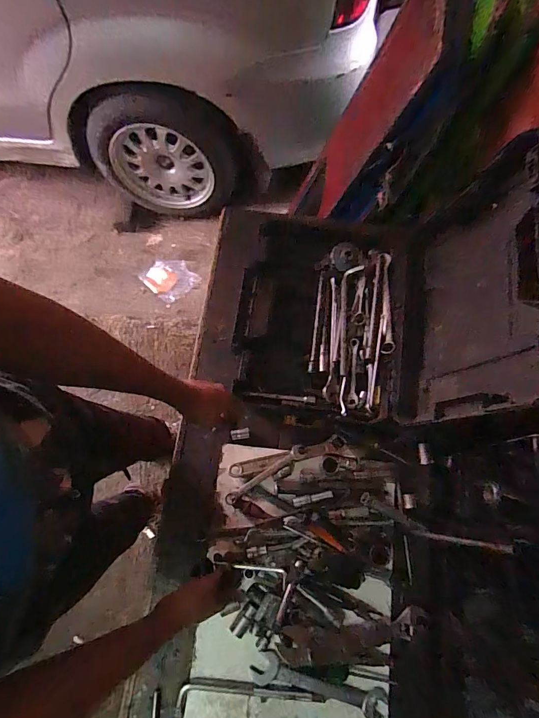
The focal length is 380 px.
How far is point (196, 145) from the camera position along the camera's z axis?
1486 mm

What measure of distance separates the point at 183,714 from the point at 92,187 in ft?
6.371

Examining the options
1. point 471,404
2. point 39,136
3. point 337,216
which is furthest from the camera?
point 39,136

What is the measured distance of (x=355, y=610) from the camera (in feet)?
2.156

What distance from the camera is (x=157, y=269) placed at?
1.727 metres

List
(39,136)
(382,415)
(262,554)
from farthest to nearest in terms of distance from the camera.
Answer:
(39,136) > (382,415) > (262,554)

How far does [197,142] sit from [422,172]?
0.871 m

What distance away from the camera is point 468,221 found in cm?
78.7

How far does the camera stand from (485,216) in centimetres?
74.0

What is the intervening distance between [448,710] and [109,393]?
0.827 m

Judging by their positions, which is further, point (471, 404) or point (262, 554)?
point (262, 554)

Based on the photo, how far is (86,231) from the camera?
179.5 cm

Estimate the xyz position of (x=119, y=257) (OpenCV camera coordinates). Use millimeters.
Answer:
(-666, -436, 1754)

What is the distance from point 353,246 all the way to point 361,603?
741mm

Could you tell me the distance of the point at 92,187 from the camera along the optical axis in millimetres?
1807

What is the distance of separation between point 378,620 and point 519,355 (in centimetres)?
52.8

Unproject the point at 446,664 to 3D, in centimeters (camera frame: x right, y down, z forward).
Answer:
(34.5, 59.8, 67.3)

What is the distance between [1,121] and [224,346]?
4.373ft

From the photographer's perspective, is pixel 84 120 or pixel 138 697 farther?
pixel 84 120

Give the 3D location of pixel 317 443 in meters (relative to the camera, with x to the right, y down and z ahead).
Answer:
(0.100, 0.178, 0.761)

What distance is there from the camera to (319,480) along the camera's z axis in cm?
73.0

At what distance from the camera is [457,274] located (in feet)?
2.542

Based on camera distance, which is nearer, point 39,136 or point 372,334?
point 372,334
